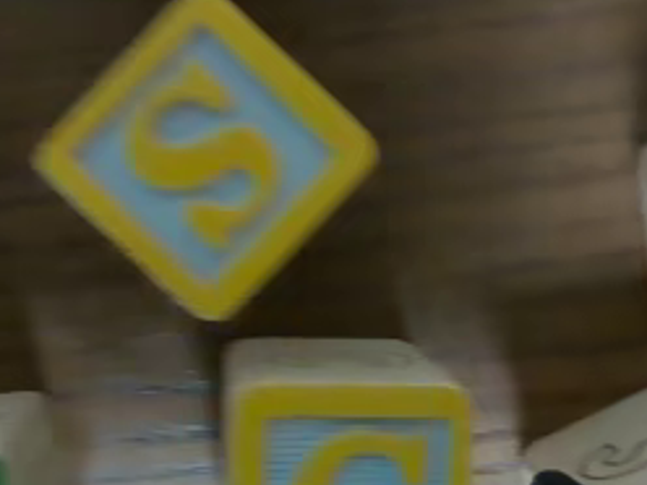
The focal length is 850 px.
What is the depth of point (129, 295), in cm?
13.2
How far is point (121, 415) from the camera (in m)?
0.133
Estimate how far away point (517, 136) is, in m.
0.132
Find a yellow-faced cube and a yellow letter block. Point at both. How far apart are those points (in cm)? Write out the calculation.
Yellow-faced cube: pixel (343, 405), depth ≈ 10.2 cm
Yellow letter block: pixel (210, 155), depth ≈ 10.1 cm
Offset across the image ≈ 3.4 cm
Depth offset = 10.2 − 10.1 = 0.1 cm
Straight-line distance = √(offset across the image² + depth offset²) = √(3.4² + 0.1²) = 3.4 cm
